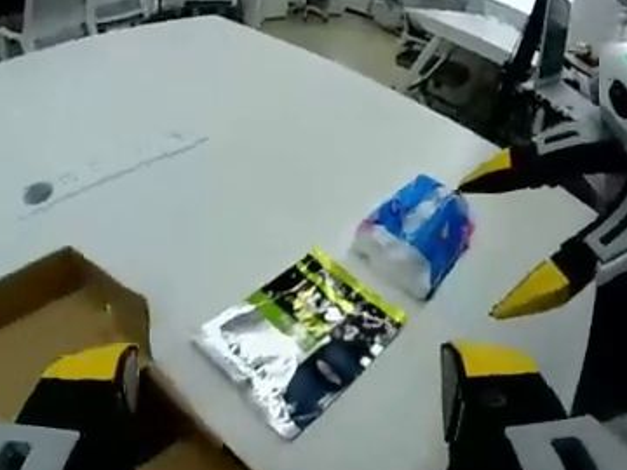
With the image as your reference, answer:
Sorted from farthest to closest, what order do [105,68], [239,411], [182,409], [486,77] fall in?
[486,77]
[105,68]
[239,411]
[182,409]

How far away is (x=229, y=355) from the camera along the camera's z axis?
0.282m

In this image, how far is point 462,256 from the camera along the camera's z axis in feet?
1.366

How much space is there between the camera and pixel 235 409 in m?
0.254

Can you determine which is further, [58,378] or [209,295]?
[209,295]

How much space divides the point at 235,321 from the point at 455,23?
7.220ft

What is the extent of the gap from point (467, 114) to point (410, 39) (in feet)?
2.132

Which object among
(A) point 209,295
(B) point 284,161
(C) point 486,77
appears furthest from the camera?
(C) point 486,77

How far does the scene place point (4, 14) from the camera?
1413 mm

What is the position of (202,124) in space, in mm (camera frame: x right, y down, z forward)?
(-164, -162, 510)

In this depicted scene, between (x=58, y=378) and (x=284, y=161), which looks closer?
(x=58, y=378)

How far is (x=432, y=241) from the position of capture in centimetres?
35.0

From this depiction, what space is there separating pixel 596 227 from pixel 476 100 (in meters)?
2.501

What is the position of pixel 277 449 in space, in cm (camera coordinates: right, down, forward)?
(-2.3, 16.1, 23.8)

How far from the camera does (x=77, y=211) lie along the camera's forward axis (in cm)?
34.7

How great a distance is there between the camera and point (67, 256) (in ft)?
0.850

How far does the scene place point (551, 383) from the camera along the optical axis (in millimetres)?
305

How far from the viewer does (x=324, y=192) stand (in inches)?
17.75

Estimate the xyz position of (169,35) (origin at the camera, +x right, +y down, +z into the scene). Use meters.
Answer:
(-0.362, -0.495, 0.776)

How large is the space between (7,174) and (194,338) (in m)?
0.343

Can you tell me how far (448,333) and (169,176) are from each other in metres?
0.357

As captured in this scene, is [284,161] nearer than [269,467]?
No

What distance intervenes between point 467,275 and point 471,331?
0.075 meters
